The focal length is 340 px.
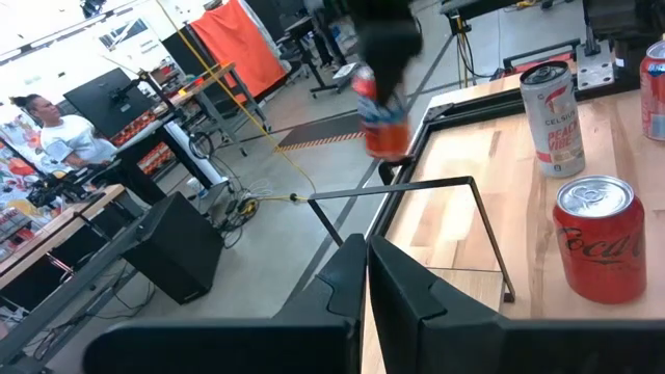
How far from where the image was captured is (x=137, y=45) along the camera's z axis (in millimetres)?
4516

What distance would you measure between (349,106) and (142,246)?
2643 millimetres

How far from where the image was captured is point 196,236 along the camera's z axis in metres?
2.50

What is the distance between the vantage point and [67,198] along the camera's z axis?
2.64 metres

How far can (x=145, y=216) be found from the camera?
2.44 meters

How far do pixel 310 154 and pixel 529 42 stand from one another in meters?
2.13

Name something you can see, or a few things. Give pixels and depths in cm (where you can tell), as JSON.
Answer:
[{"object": "person", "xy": [57, 135], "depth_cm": 262.0}, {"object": "Coca-Cola can", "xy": [597, 239], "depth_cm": 28.3}, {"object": "blue band", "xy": [383, 112]}, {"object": "shelf", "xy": [463, 224], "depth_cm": 50.8}]

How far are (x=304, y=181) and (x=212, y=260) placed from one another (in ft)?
3.27

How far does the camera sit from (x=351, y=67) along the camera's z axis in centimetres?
468.2

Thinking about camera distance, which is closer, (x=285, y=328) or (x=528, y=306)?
(x=285, y=328)

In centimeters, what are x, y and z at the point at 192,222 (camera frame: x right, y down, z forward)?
(-108.0, 24.7, 254.1)

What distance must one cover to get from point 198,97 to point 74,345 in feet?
9.49

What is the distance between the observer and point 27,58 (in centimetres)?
367.6

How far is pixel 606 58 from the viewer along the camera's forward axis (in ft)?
2.03

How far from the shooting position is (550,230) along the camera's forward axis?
42.7 cm

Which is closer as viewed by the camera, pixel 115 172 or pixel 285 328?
pixel 285 328

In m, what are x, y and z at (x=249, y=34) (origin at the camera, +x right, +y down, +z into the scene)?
(-1.359, -2.468, 5.318)

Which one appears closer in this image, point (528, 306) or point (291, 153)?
point (528, 306)
